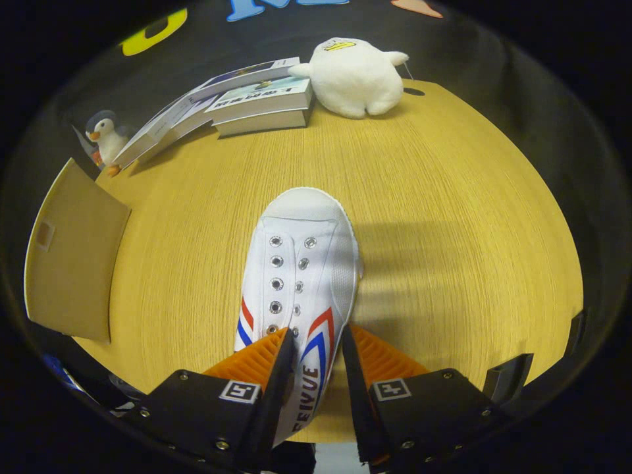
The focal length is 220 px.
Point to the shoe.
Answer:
[300,276]

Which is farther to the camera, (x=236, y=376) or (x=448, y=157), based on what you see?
(x=448, y=157)

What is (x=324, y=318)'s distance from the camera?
0.13 m

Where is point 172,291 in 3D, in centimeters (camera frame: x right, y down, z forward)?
(-16.6, 7.0, 20.3)

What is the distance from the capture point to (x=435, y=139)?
24.2 centimetres

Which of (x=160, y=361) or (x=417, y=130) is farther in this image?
(x=417, y=130)

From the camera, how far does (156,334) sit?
7.14 inches

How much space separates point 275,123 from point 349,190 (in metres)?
0.18

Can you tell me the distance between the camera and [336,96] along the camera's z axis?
10.08 inches

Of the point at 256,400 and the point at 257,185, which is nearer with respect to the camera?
the point at 256,400

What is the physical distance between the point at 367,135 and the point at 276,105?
0.453ft

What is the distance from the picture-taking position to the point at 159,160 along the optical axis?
1.101 feet

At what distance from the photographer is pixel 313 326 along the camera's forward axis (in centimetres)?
12.7

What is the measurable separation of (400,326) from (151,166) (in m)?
0.52

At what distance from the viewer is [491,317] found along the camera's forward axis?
0.14 m

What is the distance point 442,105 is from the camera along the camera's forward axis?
0.29 meters

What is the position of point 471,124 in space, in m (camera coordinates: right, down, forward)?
(0.272, -0.233, 0.254)

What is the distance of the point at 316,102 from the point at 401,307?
387 millimetres
